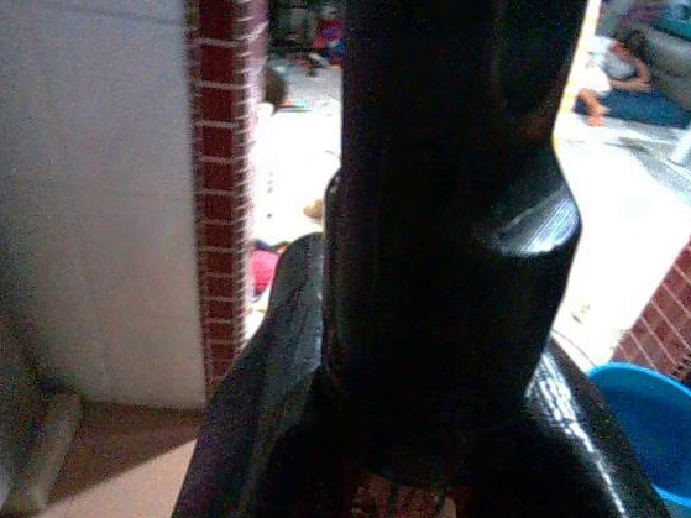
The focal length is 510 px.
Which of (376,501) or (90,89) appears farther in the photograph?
(90,89)

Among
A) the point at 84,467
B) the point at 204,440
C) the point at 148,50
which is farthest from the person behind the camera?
the point at 84,467

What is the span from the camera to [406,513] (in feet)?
0.226

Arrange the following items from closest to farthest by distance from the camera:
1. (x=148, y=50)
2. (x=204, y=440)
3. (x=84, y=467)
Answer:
(x=204, y=440)
(x=148, y=50)
(x=84, y=467)

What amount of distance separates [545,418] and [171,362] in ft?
3.087

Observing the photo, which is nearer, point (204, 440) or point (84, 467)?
point (204, 440)

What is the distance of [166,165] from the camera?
669mm

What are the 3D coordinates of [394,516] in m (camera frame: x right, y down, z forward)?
(0.007, 0.036, 0.070)

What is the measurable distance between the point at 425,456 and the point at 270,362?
2.2cm

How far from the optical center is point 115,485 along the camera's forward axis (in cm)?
88.2

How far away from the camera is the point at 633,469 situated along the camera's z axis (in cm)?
5.7

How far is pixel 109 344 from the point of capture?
0.896m

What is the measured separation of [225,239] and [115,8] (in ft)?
1.040

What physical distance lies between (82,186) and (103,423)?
0.497 m

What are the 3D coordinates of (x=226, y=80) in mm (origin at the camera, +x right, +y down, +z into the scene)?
(-139, -209, 591)

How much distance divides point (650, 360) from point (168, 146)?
1016 millimetres

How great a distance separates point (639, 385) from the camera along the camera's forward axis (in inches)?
35.66

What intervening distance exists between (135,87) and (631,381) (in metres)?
0.937

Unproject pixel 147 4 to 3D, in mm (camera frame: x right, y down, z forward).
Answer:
(-215, -277, 548)

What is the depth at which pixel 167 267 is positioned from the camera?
78.1cm

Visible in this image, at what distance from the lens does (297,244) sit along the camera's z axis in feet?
0.289

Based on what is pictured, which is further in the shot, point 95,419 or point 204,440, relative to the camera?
point 95,419

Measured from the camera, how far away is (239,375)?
6.5 centimetres
